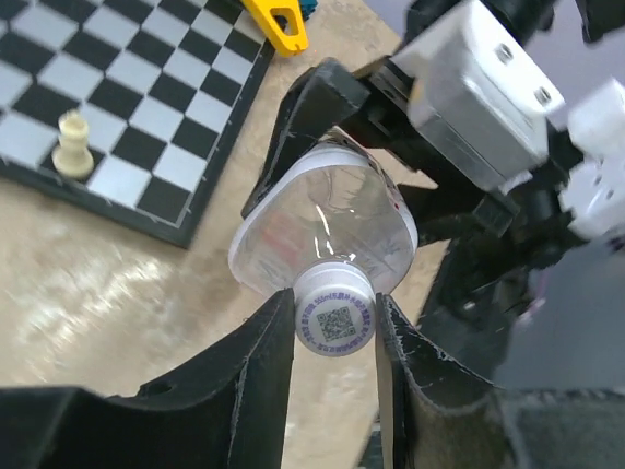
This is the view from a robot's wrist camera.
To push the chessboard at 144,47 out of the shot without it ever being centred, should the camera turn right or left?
right
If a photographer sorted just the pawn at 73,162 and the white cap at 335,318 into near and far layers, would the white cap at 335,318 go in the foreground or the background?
the foreground
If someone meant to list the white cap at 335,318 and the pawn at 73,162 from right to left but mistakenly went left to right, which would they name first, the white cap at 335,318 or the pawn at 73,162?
the pawn
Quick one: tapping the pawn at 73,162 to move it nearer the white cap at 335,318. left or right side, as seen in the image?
left
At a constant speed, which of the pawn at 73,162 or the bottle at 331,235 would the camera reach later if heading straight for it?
the pawn
